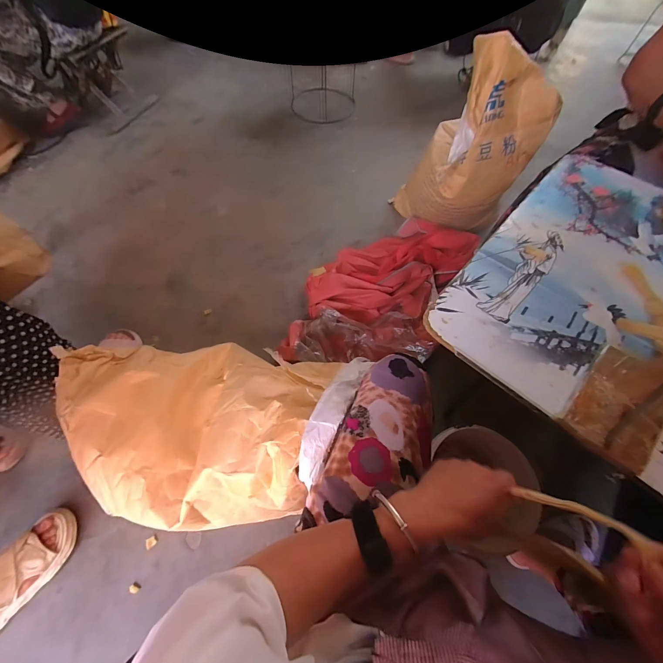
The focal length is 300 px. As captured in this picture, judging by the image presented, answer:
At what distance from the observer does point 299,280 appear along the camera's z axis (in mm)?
1006

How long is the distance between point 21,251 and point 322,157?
1141 millimetres

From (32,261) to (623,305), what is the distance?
3.500 ft

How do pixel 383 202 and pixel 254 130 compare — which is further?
pixel 254 130

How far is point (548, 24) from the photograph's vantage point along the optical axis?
1.357 metres

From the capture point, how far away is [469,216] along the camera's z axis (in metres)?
1.039

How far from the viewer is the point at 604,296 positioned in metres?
0.452

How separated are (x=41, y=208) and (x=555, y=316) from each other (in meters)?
1.668

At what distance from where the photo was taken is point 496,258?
49.1cm

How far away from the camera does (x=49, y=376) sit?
60.0cm

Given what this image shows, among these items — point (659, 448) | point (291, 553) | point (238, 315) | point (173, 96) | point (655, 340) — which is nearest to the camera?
point (291, 553)

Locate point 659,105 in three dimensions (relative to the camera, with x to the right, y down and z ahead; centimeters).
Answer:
(69.2, -47.7, 64.2)

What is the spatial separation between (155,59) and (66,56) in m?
0.917

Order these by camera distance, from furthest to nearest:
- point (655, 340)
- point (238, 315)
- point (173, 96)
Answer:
point (173, 96) → point (238, 315) → point (655, 340)

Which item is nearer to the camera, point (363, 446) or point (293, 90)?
point (363, 446)

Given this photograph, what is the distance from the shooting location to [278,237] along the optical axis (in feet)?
3.675

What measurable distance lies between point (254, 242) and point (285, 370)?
647 millimetres

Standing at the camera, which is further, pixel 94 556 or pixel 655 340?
pixel 94 556

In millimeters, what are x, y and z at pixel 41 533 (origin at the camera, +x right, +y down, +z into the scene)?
(-626, 437, 657)

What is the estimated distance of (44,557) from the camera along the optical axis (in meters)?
0.643

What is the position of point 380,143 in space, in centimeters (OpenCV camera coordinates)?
(23.9, -92.5, 150.1)

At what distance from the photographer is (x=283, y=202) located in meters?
1.231

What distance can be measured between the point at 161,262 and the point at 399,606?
3.635 ft
